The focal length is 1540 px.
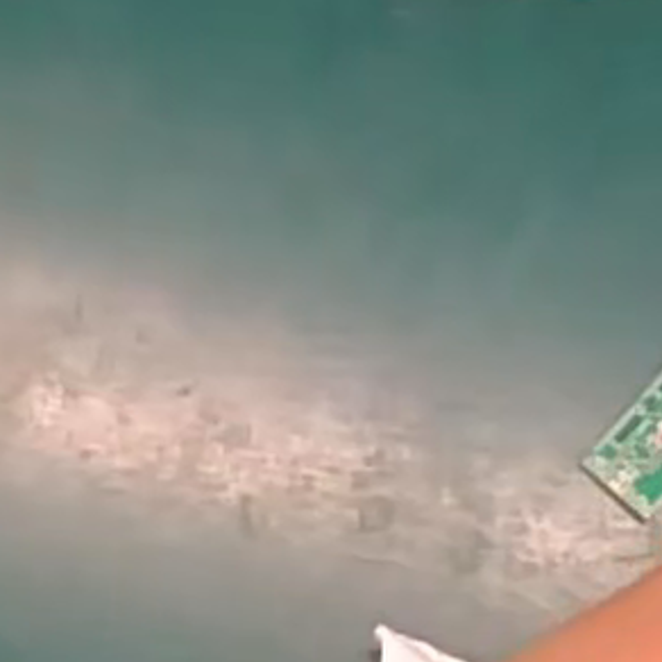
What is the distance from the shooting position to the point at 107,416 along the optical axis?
0.992 feet

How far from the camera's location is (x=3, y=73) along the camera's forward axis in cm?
32.4

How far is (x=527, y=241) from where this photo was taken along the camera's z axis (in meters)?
0.310

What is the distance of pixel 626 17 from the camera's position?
32.1cm

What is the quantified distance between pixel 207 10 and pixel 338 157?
41 mm

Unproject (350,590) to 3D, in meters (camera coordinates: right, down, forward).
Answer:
(0.004, 0.049, 0.292)

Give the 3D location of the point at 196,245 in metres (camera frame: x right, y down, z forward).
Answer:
(-0.026, -0.017, 0.314)

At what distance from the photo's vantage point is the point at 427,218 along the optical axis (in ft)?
1.026

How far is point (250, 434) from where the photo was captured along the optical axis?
30.2 centimetres

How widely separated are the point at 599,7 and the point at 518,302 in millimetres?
65

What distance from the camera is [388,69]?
1.056 feet

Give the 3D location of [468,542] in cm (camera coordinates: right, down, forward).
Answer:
(2.6, 4.1, 29.4)

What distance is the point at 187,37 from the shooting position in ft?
1.066

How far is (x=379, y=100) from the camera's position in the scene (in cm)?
32.0

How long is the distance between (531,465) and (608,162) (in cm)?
6.5

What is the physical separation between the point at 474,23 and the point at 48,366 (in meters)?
0.111

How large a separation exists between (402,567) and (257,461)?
3.5cm

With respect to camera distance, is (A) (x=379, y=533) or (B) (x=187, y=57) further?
(B) (x=187, y=57)
